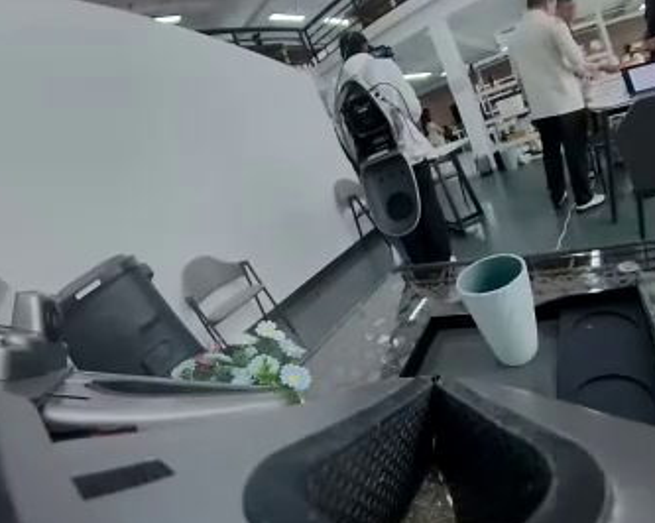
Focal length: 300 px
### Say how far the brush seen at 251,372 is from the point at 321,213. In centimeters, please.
I'd need a view that shows the brush, and this one doesn't.

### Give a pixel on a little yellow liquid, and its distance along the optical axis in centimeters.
I don't see a little yellow liquid.

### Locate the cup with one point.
500,307

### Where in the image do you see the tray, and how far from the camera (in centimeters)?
612,358, 19.5 centimeters

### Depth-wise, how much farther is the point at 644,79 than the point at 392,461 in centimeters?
77.7 centimeters

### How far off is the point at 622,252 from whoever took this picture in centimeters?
31.7 centimeters

